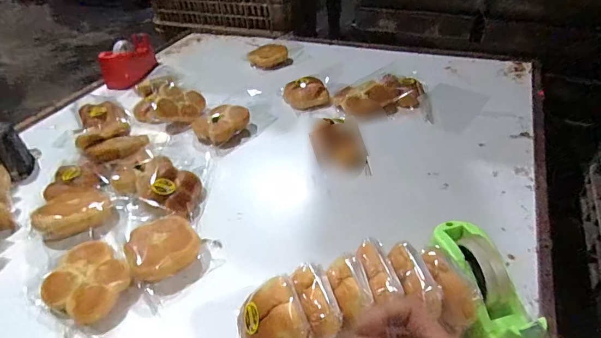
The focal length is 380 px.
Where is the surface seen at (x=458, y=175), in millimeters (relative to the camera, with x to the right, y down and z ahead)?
(335, 13, 813)

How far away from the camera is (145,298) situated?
0.59 m

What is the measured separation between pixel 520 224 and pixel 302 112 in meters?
0.57

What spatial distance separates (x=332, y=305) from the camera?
471mm

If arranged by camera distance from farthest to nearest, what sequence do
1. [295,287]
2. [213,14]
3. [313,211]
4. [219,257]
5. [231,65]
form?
[213,14] → [231,65] → [313,211] → [219,257] → [295,287]

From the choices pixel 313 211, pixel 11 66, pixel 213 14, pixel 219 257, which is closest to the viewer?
pixel 219 257

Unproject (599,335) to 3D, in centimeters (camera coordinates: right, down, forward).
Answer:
(67.8, 37.8, 87.1)

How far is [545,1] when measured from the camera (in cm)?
115.9

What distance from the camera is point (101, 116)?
100.4 cm

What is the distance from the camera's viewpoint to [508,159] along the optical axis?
83.6 centimetres

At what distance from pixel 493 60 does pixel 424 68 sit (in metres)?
0.23

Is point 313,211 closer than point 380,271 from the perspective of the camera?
No

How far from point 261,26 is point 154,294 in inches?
48.38

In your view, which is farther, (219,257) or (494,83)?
(494,83)

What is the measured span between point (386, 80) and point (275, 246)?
58.6cm

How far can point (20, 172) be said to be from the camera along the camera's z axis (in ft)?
2.80

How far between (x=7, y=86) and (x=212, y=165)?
2095mm

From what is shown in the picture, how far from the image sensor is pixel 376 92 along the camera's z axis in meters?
1.02

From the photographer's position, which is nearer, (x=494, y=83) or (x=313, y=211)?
(x=313, y=211)

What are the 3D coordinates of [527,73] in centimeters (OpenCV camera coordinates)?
(67.1, -28.3, 113.8)

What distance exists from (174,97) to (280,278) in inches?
25.58

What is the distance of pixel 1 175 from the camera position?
30.66 inches

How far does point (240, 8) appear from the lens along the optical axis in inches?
60.30
